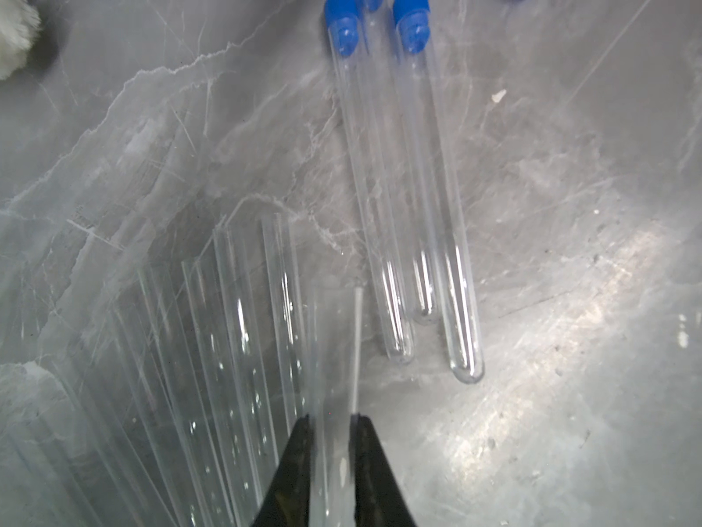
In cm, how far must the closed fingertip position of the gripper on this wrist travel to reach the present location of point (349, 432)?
5.7

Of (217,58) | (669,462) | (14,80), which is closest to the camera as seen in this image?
(669,462)

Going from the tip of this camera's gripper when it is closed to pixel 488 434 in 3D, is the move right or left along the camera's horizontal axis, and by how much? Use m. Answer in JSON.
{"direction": "right", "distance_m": 0.064}

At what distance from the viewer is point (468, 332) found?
13.4 centimetres

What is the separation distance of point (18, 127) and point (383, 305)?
27.6 cm

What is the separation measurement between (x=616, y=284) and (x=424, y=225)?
0.079 m

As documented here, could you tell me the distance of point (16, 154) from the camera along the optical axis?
0.198 metres

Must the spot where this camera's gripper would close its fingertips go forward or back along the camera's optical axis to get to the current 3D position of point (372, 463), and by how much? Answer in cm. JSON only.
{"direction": "back", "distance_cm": 2.2}

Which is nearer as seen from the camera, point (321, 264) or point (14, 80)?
point (321, 264)

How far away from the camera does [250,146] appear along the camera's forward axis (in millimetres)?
158

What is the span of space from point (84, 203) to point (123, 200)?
0.033 meters

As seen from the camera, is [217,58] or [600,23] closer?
[600,23]

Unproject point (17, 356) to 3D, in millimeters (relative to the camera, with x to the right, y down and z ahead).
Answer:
(-232, 60, 197)

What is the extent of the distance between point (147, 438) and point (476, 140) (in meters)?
0.236

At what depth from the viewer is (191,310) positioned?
0.166m

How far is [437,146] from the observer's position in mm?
138

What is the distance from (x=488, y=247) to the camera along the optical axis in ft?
0.435

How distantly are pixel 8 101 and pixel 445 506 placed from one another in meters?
0.361

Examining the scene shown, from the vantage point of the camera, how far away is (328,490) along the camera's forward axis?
65 mm

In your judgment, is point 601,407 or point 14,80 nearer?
point 601,407

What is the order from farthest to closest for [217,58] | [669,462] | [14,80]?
[14,80]
[217,58]
[669,462]

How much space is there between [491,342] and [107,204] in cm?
23.0

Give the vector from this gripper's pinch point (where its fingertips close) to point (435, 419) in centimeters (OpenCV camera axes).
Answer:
(4.1, 1.7, 4.2)

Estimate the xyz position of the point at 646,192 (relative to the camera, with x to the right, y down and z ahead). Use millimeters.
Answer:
(117, -26, 120)

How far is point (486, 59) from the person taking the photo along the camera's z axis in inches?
5.24

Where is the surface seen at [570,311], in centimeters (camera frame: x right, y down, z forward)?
(9.1, 1.9, 12.6)

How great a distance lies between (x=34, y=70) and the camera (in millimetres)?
195
